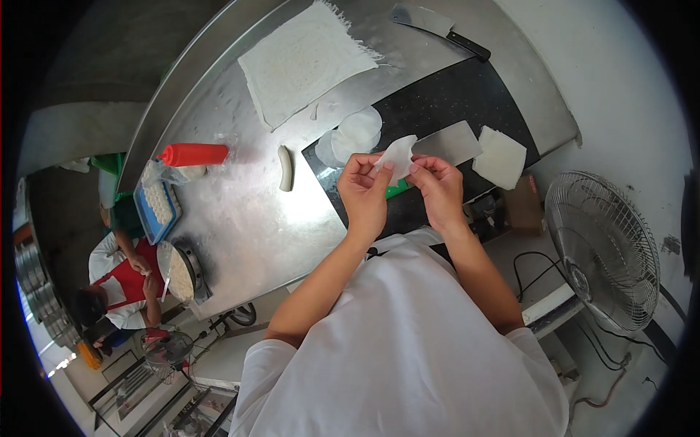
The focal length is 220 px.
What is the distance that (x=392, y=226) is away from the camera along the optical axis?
1.739ft

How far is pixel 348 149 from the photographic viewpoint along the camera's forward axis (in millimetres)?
511

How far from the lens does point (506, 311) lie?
29.0cm

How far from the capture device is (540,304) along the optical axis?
545mm

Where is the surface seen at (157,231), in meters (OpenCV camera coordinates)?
(-0.849, 0.033, 0.670)

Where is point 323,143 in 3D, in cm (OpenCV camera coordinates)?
(-8.1, -19.6, 51.5)

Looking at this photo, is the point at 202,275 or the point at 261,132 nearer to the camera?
the point at 261,132

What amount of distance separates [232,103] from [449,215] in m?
0.697

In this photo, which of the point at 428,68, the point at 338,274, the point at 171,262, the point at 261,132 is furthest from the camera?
the point at 171,262

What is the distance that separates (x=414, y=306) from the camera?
0.256 metres

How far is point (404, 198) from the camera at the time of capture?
1.727ft

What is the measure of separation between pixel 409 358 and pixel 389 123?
0.468 meters

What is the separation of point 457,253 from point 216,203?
2.407 ft

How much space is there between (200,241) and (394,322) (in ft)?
2.649

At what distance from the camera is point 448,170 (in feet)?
1.059

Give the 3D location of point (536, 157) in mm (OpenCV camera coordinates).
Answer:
(462, -171, 420)

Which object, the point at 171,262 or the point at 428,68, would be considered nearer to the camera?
the point at 428,68

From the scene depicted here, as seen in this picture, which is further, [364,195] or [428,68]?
[428,68]

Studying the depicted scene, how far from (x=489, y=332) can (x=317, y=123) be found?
0.566m

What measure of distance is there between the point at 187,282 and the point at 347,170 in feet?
2.759

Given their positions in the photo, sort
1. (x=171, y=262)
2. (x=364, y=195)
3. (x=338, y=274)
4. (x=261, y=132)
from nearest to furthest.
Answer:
(x=364, y=195) → (x=338, y=274) → (x=261, y=132) → (x=171, y=262)

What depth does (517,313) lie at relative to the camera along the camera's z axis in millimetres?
292

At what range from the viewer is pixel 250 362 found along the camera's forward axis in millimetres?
261
